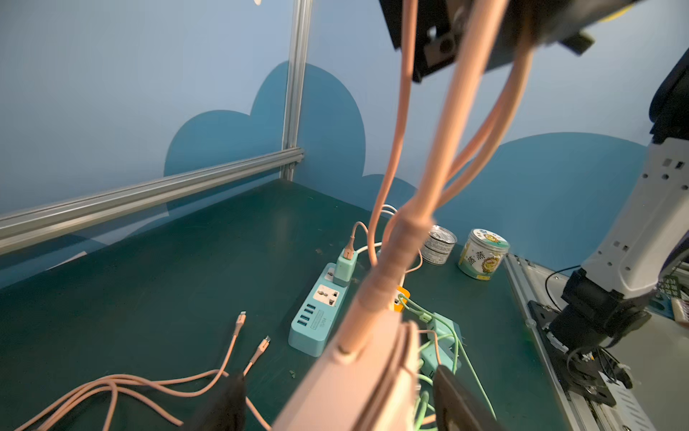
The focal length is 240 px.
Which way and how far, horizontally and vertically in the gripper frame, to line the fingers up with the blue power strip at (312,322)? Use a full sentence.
To center the blue power strip at (312,322) on the tool axis, the gripper moves 4 cm left and 15 cm down.
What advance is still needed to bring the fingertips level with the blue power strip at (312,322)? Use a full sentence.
The axial distance from the jaws to the blue power strip at (312,322) is 17 cm.
